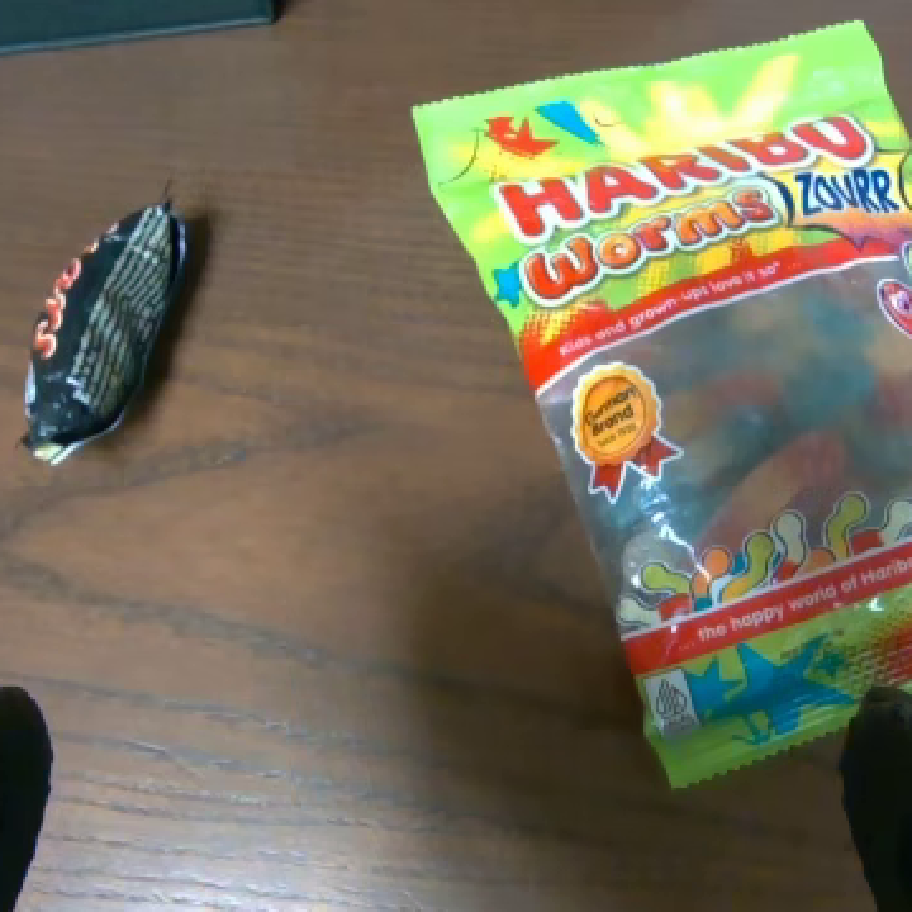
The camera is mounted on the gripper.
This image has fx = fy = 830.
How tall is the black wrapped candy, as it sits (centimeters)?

2.6 cm

